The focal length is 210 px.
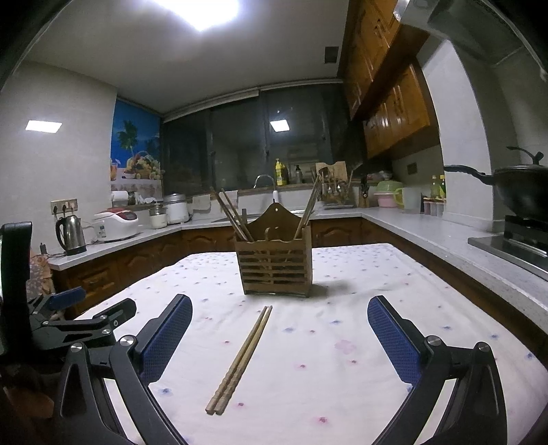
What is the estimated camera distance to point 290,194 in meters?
1.983

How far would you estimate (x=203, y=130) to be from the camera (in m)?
2.204

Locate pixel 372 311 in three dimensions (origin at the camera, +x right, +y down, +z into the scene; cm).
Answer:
(5.0, 4.1, 9.9)

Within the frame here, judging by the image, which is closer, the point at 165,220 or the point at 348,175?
the point at 165,220

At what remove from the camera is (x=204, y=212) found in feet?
7.074

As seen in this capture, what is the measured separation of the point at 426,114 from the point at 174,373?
1225mm

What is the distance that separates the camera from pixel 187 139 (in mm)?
2250

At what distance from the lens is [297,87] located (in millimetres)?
1949

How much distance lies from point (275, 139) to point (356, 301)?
210.7 cm

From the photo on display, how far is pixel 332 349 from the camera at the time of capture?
240 millimetres

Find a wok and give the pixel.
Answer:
[521, 192]

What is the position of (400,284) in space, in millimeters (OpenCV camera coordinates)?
(252, 103, 378)

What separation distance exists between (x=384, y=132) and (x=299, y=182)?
0.944 metres

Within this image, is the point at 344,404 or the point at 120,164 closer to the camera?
the point at 344,404

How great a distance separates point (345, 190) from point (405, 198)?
673 millimetres

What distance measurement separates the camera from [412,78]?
0.693 m

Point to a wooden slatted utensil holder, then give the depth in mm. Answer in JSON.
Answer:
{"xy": [276, 264], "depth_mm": 409}

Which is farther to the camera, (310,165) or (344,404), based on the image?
(310,165)

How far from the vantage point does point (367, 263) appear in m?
0.540

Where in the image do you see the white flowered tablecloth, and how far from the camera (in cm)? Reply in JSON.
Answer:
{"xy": [343, 329], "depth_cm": 28.0}
